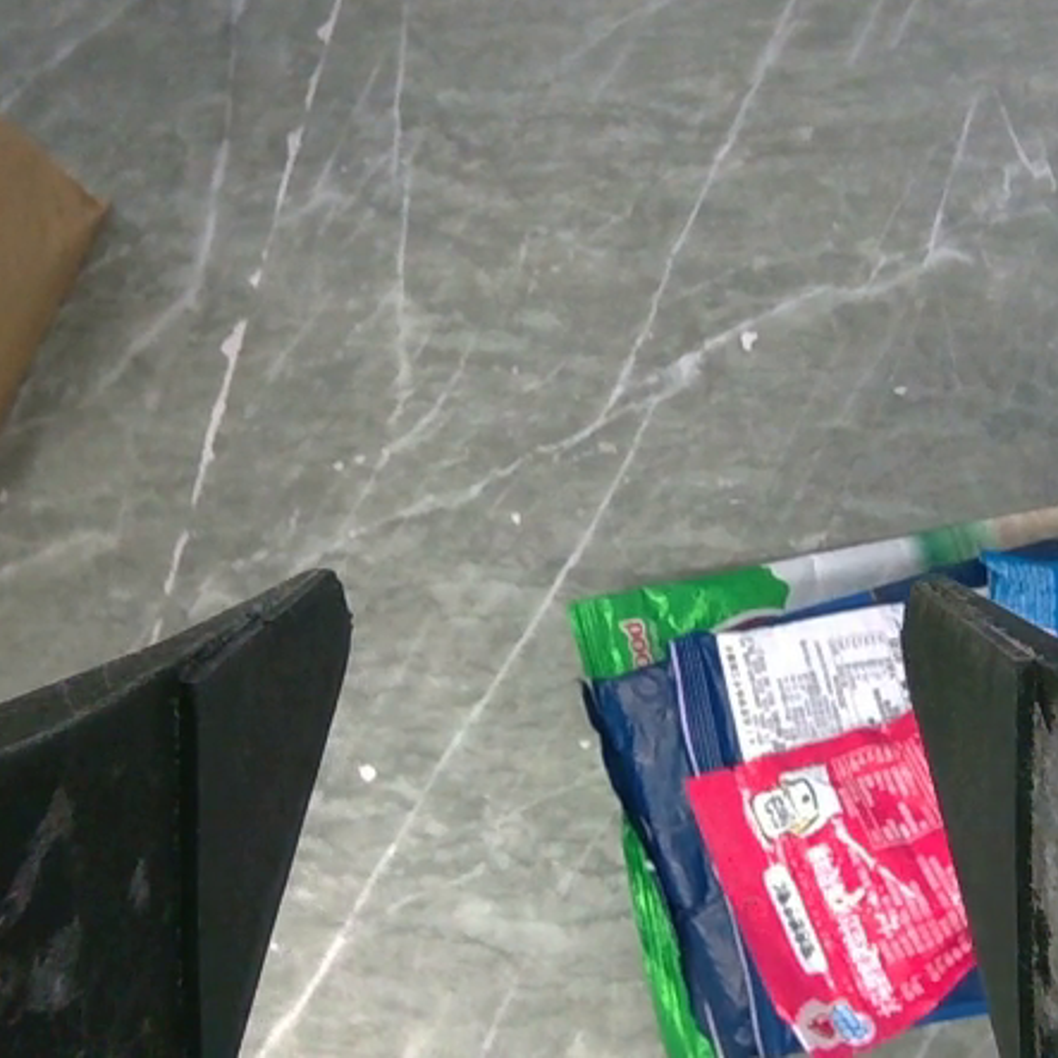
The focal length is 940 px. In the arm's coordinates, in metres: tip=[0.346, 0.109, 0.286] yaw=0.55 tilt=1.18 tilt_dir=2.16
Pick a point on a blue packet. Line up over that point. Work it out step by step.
Blue packet: pixel (634, 710)
Spot straight below the gripper: (703, 681)
Offset right in the image ≈ -0.026 m
Offset up in the image ≈ -0.010 m
Image right, in the arm's axes = (cos(yaw), sin(yaw)) = (cos(0.55), sin(0.55)) = (0.853, 0.523)
Image up, in the arm's axes = (-sin(yaw), cos(yaw)) = (-0.523, 0.853)
Move = offset right × image right + offset up × image up = -0.026 × (0.853, 0.523) + (-0.010) × (-0.523, 0.853) = (-0.017, -0.022) m
Goal = tip + move = (0.346, 0.109) + (-0.017, -0.022) = (0.329, 0.087) m
Distance to move = √((-0.017)² + (-0.022)²) = 0.028 m
Lined up to begin with (within 0.02 m)? 0.028 ≥ 0.02, so no
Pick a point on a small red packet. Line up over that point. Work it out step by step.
Small red packet: pixel (825, 832)
Spot straight below the gripper: (703, 681)
Offset right in the image ≈ 0.038 m
Offset up in the image ≈ -0.048 m
Image right, in the arm's axes = (cos(yaw), sin(yaw)) = (cos(0.55), sin(0.55)) = (0.853, 0.523)
Image up, in the arm's axes = (-sin(yaw), cos(yaw)) = (-0.523, 0.853)
Move = offset right × image right + offset up × image up = 0.038 × (0.853, 0.523) + (-0.048) × (-0.523, 0.853) = (0.058, -0.021) m
Goal = tip + move = (0.346, 0.109) + (0.058, -0.021) = (0.404, 0.088) m
Distance to move = √(0.058² + (-0.021)²) = 0.062 m
Lined up to begin with (within 0.02 m)? 0.062 ≥ 0.02, so no
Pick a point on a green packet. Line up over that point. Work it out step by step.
Green packet: pixel (624, 629)
Spot straight below the gripper: (703, 681)
Offset right in the image ≈ -0.036 m
Offset up in the image ≈ 0.026 m
Image right, in the arm's axes = (cos(yaw), sin(yaw)) = (cos(0.55), sin(0.55)) = (0.853, 0.523)
Image up, in the arm's axes = (-sin(yaw), cos(yaw)) = (-0.523, 0.853)
Move = offset right × image right + offset up × image up = -0.036 × (0.853, 0.523) + 0.026 × (-0.523, 0.853) = (-0.044, 0.003) m
Goal = tip + move = (0.346, 0.109) + (-0.044, 0.003) = (0.302, 0.112) m
Distance to move = √((-0.044)² + 0.003²) = 0.044 m
Lined up to begin with (within 0.02 m)? 0.044 ≥ 0.02, so no
